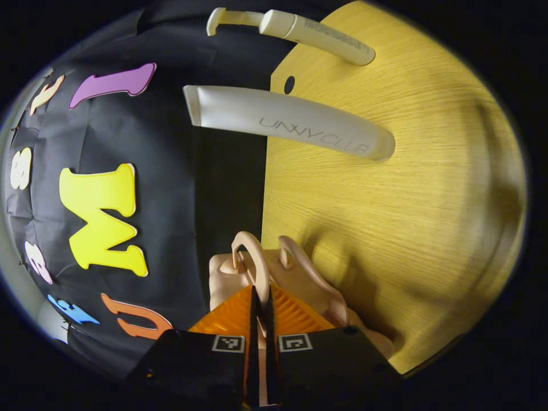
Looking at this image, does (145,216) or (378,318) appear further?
(145,216)

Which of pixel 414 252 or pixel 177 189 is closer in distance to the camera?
pixel 414 252

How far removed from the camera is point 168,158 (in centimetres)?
34.0

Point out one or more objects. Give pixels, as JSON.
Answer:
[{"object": "suitcase", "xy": [299, 279]}, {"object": "table", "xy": [413, 217]}]

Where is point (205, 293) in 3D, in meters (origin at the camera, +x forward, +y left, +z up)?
(0.434, 0.192, -0.287)

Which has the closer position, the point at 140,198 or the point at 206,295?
the point at 140,198

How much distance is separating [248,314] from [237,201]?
35.3 cm

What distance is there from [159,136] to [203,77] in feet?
0.79

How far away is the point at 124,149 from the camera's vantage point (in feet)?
0.99

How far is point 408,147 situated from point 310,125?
0.08 m

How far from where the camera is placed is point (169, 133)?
0.33 metres

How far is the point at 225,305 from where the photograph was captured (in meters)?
0.10

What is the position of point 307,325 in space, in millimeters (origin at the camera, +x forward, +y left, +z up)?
(77, -19, -73)

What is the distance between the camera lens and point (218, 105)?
0.07 metres

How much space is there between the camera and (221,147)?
0.38m

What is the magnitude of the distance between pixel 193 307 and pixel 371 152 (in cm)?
59.9

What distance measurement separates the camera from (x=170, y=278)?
39.9 cm

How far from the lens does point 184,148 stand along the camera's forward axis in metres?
0.35
